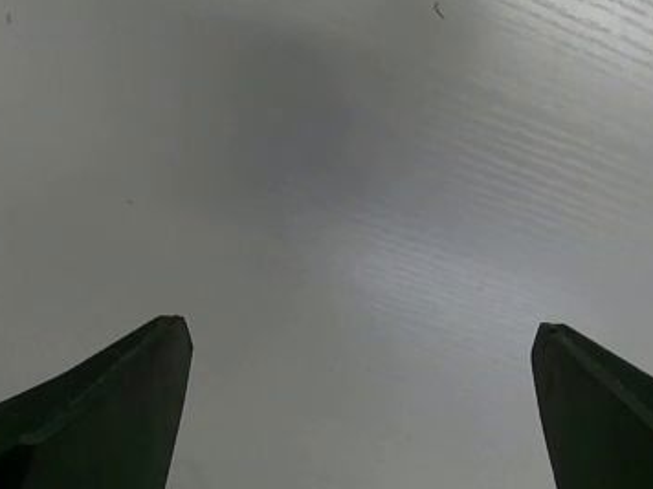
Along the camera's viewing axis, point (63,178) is 29.8 cm out.
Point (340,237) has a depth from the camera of 29.6 cm.
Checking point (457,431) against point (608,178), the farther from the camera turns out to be point (457,431).
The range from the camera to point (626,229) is 28.2 cm.
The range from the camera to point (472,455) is 33.4 cm.
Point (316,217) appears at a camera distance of 29.4 cm.
